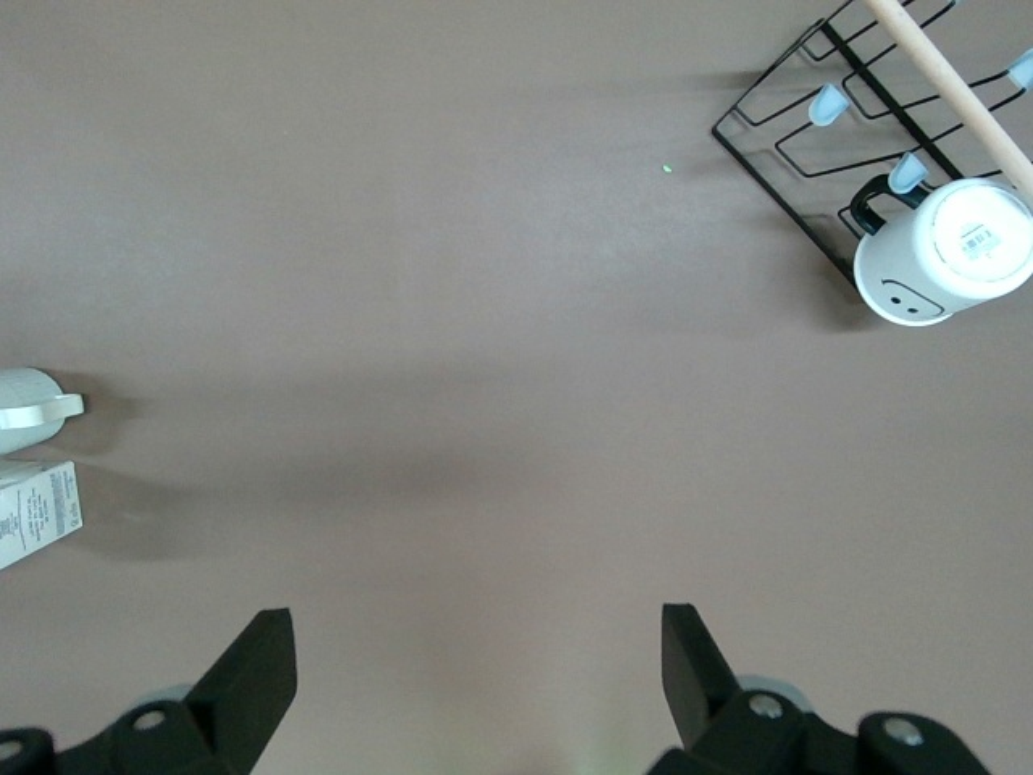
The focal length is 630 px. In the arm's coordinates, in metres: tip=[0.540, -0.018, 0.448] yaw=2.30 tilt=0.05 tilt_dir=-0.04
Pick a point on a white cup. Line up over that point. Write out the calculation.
White cup: pixel (953, 254)
Spot straight below the gripper: (521, 381)
Error right in the image: about 0.306 m
Error up in the image: about 0.107 m
Image right, in the arm's axes = (cos(yaw), sin(yaw)) = (cos(2.30), sin(2.30)) = (-0.666, 0.746)
Image up, in the arm's axes = (-sin(yaw), cos(yaw)) = (-0.746, -0.666)
Move = error right * image right + error up * image up = 0.306 * (-0.666, 0.746) + 0.107 * (-0.746, -0.666) = (-0.284, 0.157) m
Goal = tip + move = (0.540, -0.018) + (-0.284, 0.157) = (0.256, 0.139) m
Distance to move = sqrt((-0.284)^2 + 0.157^2) = 0.325 m
Lined up before the move (within 0.02 m)? 0.325 >= 0.02, so no
